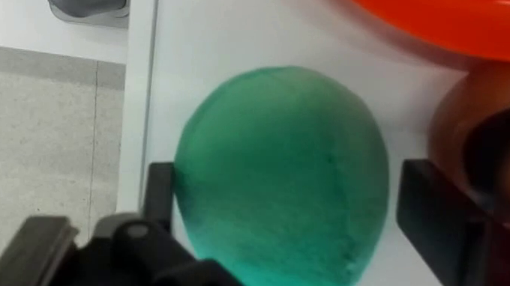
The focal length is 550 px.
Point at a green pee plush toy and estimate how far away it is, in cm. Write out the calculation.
Position in the image: (282, 155)
Edge pixels: (194, 114), (375, 246)
Span in the image = sqrt((375 - 194)^2 + (246 - 114)^2) = 224 px
Physical span ≈ 6.0 cm
Distance = focal length * physical span / span in the image = 550 * 6.0 / 224 = 14.7 cm
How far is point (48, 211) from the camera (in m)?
1.18
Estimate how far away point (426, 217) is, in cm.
15.0
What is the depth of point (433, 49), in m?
0.17
